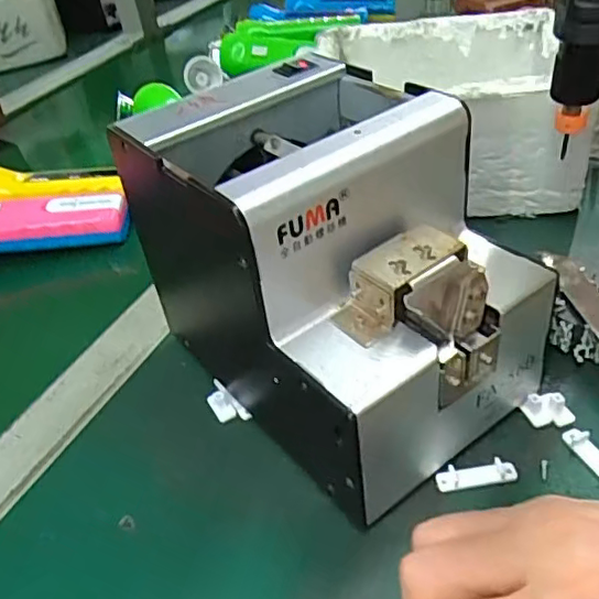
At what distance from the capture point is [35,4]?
80.9cm

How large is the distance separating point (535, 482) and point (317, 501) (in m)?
0.10

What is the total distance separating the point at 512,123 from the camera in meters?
0.41

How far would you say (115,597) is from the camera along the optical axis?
0.905 feet

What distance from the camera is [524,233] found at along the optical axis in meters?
0.47

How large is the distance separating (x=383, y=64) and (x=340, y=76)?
0.758 feet

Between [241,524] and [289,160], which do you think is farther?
[241,524]

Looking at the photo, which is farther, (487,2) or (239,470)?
(487,2)

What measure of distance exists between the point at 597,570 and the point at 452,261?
12.8 centimetres

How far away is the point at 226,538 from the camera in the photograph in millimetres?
290

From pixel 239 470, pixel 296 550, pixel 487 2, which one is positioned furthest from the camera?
pixel 487 2

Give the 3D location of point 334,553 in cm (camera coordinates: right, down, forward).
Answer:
(1.5, 11.1, 28.0)

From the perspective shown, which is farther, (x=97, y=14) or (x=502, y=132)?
(x=97, y=14)

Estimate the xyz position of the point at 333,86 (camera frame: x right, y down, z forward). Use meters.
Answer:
(0.018, -0.111, 0.334)

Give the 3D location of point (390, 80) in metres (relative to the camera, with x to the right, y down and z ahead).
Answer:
(0.079, -0.189, 0.554)

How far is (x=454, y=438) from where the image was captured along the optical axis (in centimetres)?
30.7

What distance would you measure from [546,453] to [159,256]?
0.23m

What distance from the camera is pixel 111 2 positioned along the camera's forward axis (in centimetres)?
89.8

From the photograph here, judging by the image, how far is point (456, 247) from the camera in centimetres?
27.1

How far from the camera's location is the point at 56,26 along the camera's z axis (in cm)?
85.4

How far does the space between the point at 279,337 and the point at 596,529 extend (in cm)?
13.6

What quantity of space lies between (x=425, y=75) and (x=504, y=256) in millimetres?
295

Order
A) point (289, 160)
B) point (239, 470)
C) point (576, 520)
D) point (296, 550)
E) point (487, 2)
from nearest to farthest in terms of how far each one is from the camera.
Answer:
point (576, 520), point (289, 160), point (296, 550), point (239, 470), point (487, 2)
